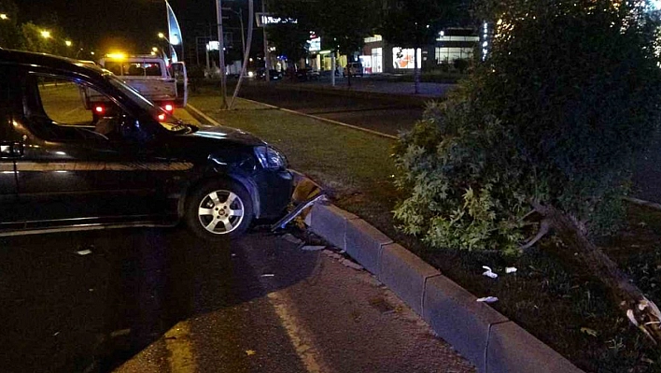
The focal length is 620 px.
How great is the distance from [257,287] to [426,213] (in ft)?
5.59

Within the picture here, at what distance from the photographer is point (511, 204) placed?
5.24m

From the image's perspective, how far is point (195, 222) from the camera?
6.34 metres

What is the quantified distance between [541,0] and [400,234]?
236 cm

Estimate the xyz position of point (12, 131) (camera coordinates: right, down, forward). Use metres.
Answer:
(-2.92, -0.51, 5.67)

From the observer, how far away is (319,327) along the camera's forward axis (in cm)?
443

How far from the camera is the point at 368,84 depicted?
42.1 metres

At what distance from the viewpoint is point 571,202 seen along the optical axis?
507 cm

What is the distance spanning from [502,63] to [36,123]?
4.27m

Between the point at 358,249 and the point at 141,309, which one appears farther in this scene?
the point at 358,249

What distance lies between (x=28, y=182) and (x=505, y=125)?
14.1 ft

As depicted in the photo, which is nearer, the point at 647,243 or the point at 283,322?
the point at 283,322

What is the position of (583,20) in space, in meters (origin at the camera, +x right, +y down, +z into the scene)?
(1.85, -1.21, 4.50)

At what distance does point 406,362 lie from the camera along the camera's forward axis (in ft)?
12.8

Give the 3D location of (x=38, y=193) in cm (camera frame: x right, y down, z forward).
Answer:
(-273, 6, 577)

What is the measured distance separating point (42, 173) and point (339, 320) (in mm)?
3202

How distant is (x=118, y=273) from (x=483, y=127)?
342 cm

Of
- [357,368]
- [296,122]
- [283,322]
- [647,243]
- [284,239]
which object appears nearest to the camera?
[357,368]

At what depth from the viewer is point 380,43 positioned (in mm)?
69250

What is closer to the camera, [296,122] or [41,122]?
[41,122]

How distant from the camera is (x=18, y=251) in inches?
237

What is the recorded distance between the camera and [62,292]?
16.5 feet

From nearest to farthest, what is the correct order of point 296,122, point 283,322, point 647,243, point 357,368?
1. point 357,368
2. point 283,322
3. point 647,243
4. point 296,122
